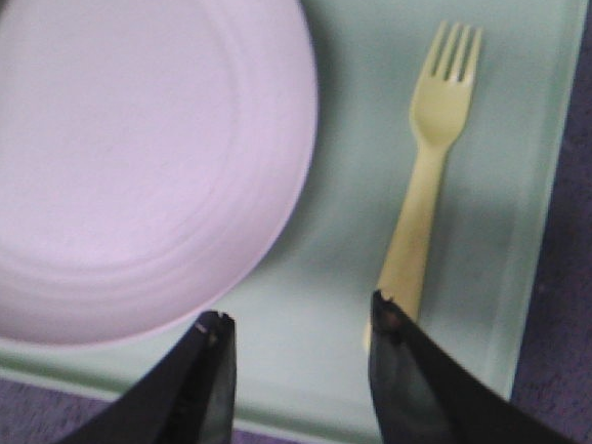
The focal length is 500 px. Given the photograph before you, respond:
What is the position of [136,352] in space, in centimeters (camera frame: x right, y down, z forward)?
(-7.7, 6.3, 24.6)

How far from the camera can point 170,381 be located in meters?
0.08

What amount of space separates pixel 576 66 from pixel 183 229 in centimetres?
19.9

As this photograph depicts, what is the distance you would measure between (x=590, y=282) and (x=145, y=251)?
209 mm

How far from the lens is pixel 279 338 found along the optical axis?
0.797ft

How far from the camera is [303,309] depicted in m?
0.24

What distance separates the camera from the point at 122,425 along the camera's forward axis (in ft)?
0.23

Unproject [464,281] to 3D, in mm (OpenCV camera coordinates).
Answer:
(79, 28, 239)

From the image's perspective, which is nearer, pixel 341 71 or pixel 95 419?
pixel 95 419

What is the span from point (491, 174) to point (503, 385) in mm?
96

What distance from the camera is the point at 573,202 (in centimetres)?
23.9

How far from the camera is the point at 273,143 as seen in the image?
232 millimetres

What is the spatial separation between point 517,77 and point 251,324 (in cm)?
17.0

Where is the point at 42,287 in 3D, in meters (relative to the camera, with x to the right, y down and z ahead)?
(-0.118, 0.031, 0.237)

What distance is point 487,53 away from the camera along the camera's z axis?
23.5 cm

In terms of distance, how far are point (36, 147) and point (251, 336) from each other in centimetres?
13.7

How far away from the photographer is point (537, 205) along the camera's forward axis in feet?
0.77

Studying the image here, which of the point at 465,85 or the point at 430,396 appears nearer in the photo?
the point at 430,396

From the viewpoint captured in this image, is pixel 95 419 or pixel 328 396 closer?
pixel 95 419

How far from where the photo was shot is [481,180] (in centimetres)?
23.7

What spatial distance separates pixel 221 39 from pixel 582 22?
0.16 m
